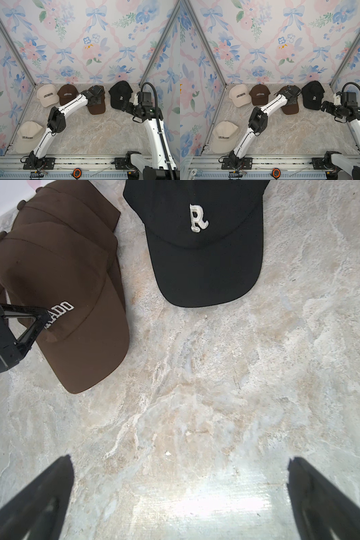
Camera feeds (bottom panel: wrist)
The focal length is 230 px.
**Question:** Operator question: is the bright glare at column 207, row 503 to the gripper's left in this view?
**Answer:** No

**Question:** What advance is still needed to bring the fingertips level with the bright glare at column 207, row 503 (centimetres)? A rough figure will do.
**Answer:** Around 13 cm forward.

